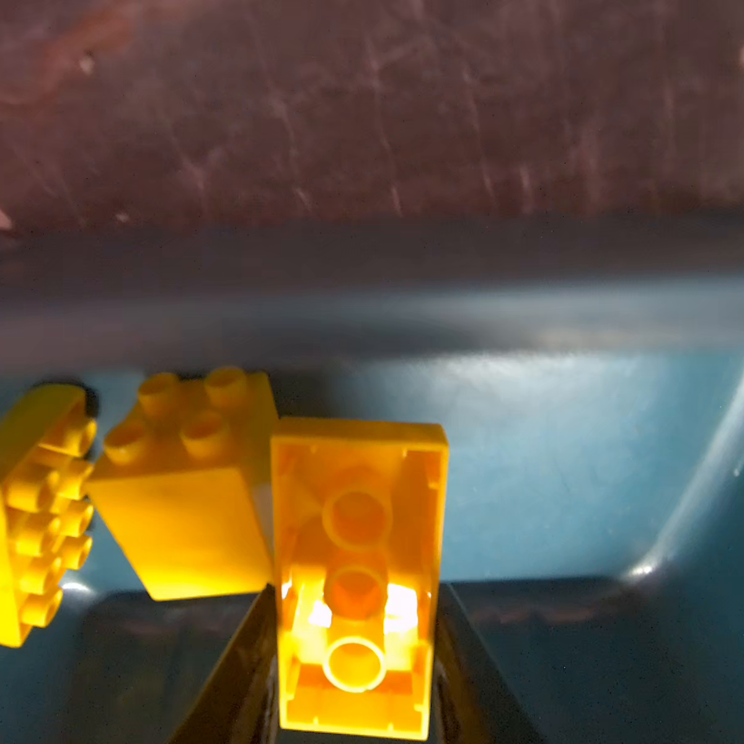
Input: Is it untrue that the oblong brick located at 355,515 is not left of the square four-stud brick located at 185,515?
(a) yes
(b) no
Output: (b) no
Input: To have a horizontal scan of the image reach the oblong brick located at 355,515 only after the square four-stud brick located at 185,515, should it begin at the right or left edge?
(a) left
(b) right
Output: (a) left
